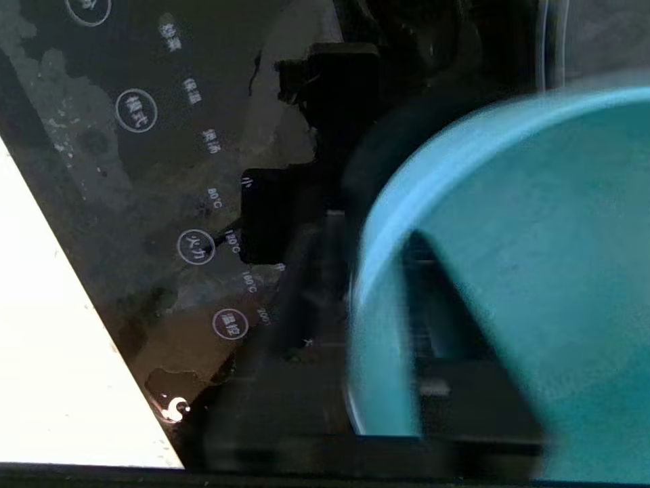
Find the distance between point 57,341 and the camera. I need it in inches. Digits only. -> 7.5
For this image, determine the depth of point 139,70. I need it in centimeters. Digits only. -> 15.0
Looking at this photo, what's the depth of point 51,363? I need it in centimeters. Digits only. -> 19.4
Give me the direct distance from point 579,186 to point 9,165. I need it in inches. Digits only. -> 8.2
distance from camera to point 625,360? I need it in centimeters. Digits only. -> 16.2
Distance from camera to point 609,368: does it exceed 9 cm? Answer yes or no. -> Yes
